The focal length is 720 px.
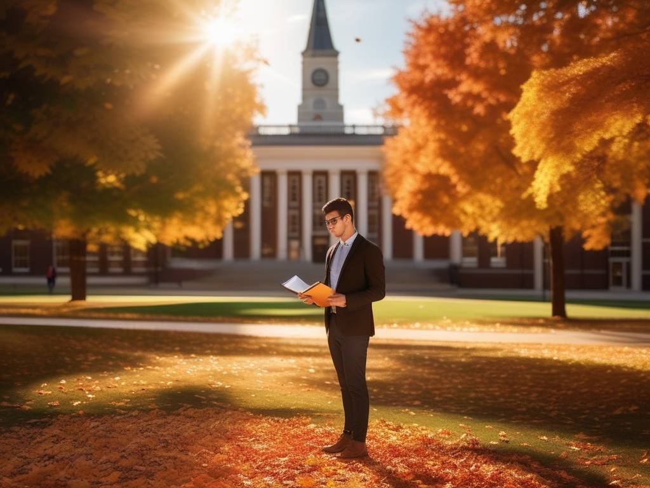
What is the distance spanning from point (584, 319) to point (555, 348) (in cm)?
856

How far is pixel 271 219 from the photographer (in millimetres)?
67188

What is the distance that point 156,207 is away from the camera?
21.1 m

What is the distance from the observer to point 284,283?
5727mm

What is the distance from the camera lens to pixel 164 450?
6430 mm

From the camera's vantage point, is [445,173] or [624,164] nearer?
[624,164]

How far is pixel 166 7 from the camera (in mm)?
11484

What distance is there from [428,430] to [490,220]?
1535 centimetres

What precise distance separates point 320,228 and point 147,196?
4577 cm

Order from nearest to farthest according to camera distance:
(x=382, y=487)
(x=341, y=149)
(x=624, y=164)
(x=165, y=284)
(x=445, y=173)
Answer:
1. (x=382, y=487)
2. (x=624, y=164)
3. (x=445, y=173)
4. (x=165, y=284)
5. (x=341, y=149)

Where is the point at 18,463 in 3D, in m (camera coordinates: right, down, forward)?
(-2.54, 1.81, 5.99)

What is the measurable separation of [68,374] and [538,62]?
482 inches

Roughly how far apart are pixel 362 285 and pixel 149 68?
26.1ft

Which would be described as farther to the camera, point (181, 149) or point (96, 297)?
point (96, 297)

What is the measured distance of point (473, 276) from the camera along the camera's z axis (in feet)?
182

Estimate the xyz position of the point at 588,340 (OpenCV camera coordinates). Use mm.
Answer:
(6369, 2343, 17531)

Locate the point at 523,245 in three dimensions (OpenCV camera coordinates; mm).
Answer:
(14984, 119, 54531)

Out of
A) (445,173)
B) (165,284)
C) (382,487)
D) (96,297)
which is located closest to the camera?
(382,487)

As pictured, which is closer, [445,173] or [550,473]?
[550,473]

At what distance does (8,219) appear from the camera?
16.1 meters

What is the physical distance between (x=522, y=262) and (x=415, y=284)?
9.00 metres

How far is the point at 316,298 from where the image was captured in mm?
5797

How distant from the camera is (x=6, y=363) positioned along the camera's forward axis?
1141 centimetres
